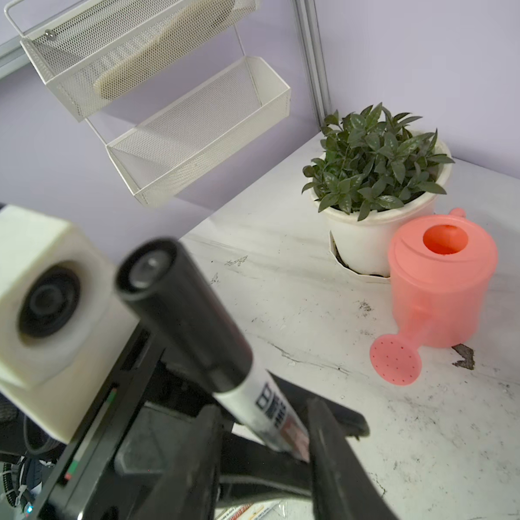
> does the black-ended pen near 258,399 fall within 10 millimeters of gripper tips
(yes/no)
No
